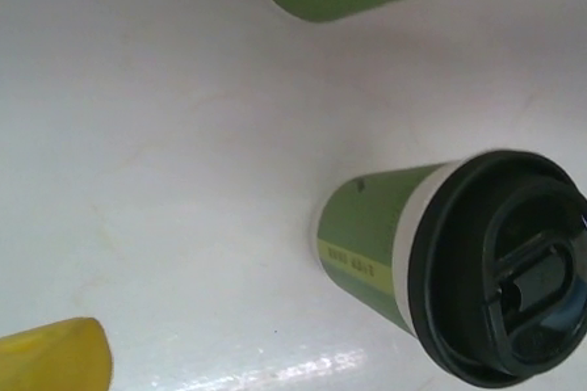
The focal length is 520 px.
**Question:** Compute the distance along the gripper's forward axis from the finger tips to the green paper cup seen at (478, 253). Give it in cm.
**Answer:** 7.0 centimeters

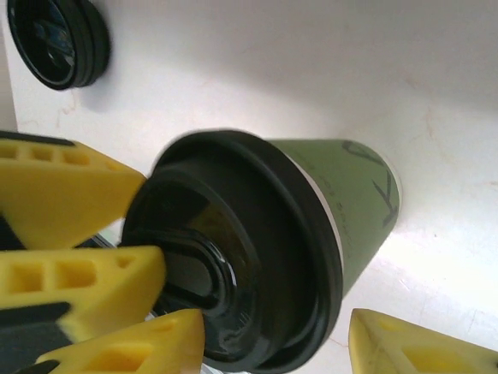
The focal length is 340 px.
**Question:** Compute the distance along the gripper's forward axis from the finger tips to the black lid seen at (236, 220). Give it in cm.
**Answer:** 1.0 centimeters

